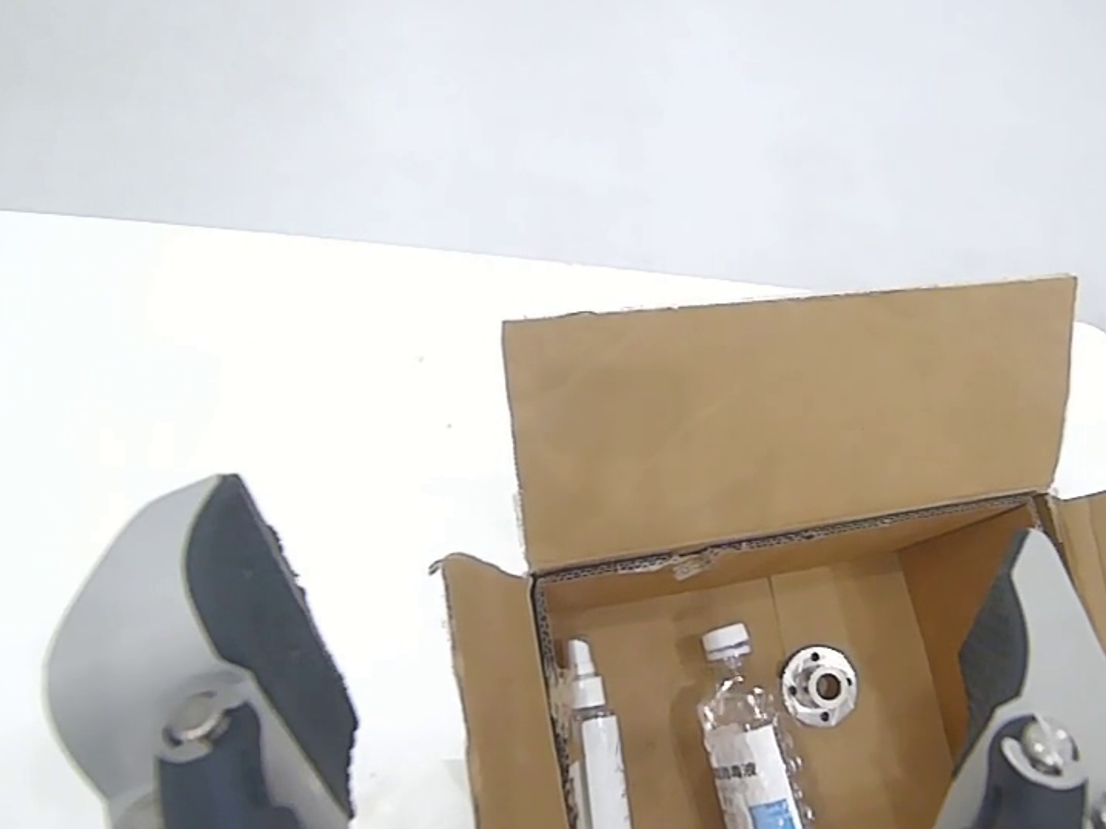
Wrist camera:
The z-distance from the camera to the box at pixel 780,418 is 359 millimeters.
The physical width of the round metal flange at pixel 818,683 comes out to 56 millimeters.
Measured from the camera, the closer of the round metal flange at pixel 818,683 and the white spray bottle at pixel 596,760 is the white spray bottle.
